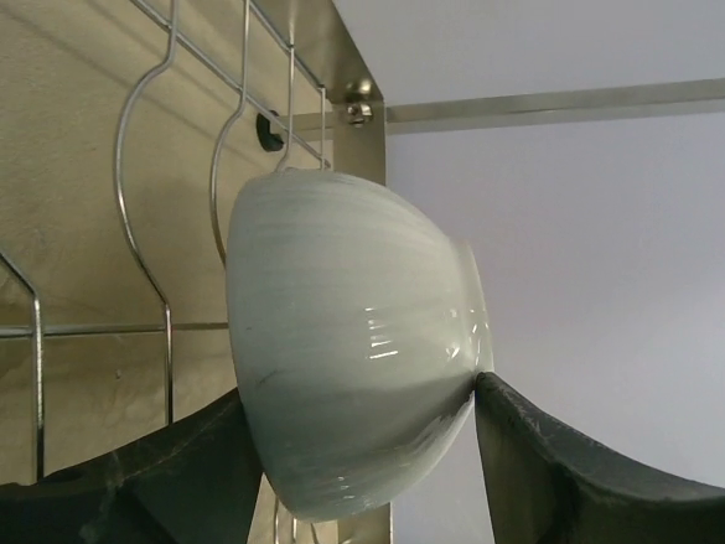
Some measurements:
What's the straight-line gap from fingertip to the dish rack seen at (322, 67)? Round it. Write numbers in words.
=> sixteen centimetres
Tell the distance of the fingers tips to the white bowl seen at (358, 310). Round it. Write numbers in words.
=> five centimetres
